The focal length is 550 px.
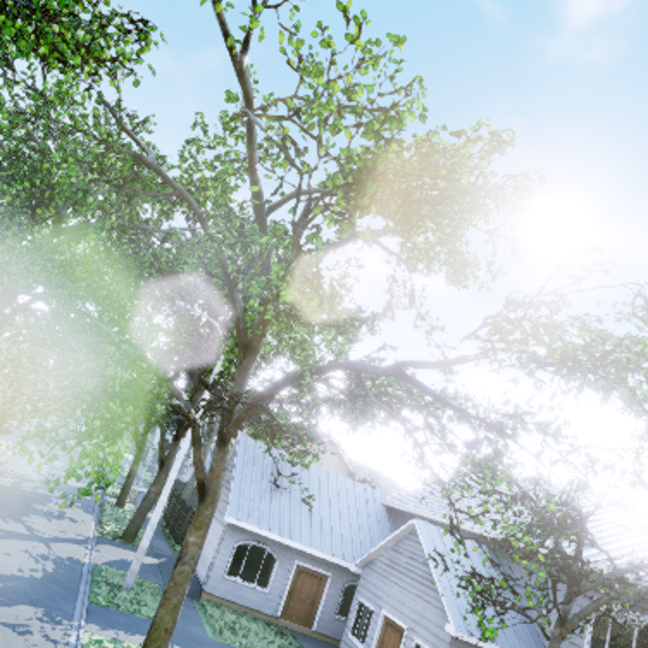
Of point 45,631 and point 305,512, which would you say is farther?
point 305,512

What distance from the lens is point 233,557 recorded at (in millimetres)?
22219

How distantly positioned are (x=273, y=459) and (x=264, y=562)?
421 cm

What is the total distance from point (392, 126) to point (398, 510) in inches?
907

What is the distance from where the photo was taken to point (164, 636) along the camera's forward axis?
1179 centimetres

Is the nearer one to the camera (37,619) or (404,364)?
(404,364)

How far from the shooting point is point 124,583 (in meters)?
18.7

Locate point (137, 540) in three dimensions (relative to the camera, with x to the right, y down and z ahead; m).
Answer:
(-9.60, 10.93, 27.48)

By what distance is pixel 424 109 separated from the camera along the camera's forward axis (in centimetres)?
706

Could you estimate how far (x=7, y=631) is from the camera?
483 inches

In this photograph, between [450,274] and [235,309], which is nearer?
[450,274]

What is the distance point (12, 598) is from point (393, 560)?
12.3m

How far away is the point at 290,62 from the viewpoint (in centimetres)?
774

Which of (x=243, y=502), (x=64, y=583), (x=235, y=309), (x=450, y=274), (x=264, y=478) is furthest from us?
(x=264, y=478)

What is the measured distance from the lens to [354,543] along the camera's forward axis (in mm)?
24341

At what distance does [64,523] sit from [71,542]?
10.9 ft

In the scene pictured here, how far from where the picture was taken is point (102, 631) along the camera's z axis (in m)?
14.6

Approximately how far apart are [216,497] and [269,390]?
120 inches

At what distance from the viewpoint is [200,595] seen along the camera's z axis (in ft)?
71.4

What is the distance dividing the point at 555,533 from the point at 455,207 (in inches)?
279

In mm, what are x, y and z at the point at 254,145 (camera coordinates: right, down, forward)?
(-1361, -3374, 10186)

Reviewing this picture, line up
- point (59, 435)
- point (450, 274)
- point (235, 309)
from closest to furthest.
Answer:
point (59, 435)
point (450, 274)
point (235, 309)

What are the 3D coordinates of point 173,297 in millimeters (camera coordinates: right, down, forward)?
(-6363, -1127, 22329)
